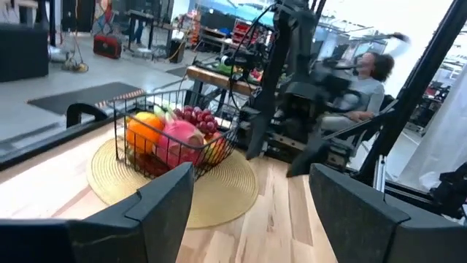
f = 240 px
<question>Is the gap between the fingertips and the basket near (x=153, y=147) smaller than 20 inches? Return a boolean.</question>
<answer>True</answer>
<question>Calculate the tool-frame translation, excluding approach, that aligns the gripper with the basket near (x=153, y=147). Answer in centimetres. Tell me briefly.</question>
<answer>Shift 16.1 centimetres to the left and 11.7 centimetres down.</answer>
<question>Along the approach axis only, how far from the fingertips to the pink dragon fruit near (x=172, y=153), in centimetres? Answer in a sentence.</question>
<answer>Measured along the approach axis, the fingertips are short of the pink dragon fruit near (x=172, y=153) by 27.8 centimetres.</answer>
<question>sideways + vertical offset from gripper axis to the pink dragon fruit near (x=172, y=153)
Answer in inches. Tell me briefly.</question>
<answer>It's 4.7 inches to the left and 4.6 inches down.</answer>
